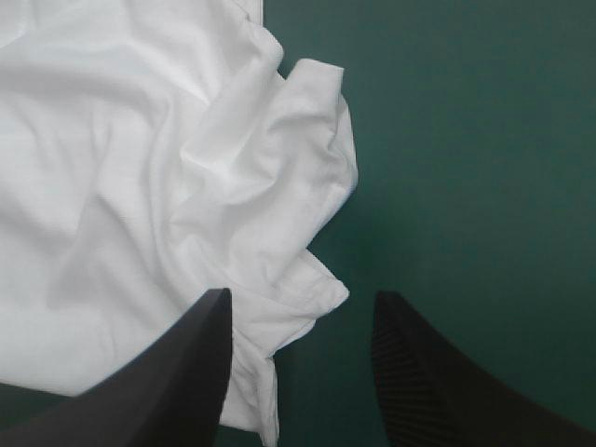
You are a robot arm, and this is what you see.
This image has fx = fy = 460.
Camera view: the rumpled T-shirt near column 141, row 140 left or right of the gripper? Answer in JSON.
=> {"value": "left"}
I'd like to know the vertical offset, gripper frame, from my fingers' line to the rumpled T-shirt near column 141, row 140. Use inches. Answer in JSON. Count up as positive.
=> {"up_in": 0.2}
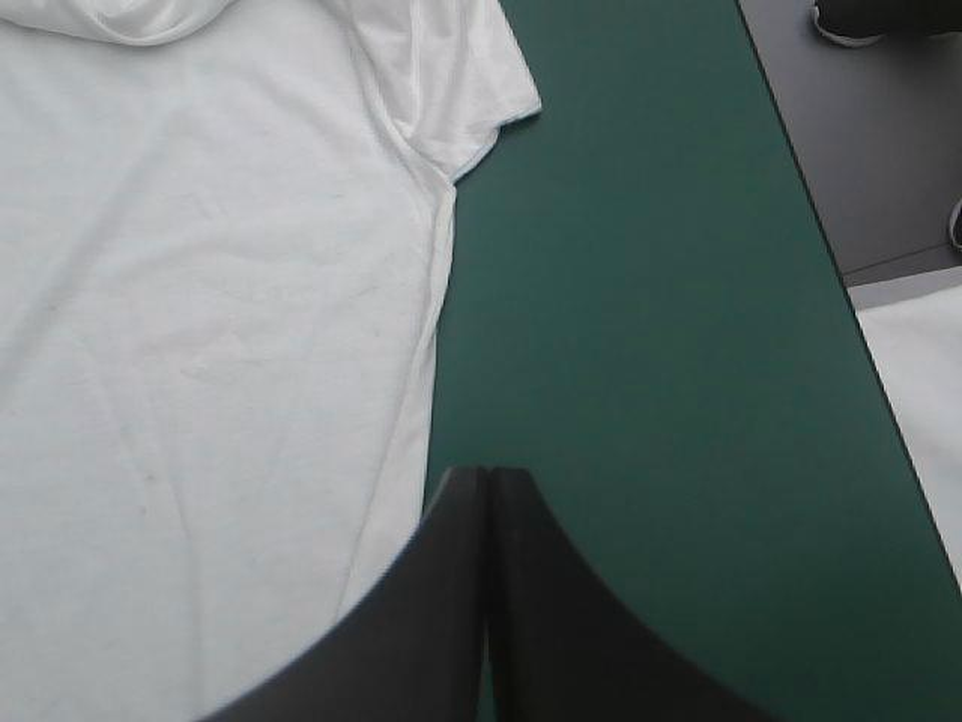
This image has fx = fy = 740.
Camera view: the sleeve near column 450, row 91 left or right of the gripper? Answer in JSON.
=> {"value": "left"}
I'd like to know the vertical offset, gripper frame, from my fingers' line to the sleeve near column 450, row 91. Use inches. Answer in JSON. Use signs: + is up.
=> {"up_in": 2.0}
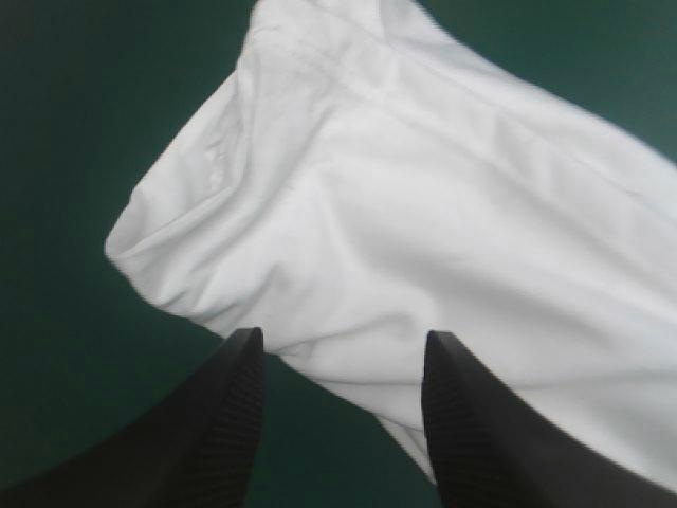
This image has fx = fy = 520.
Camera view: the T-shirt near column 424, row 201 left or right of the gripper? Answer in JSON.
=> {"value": "right"}
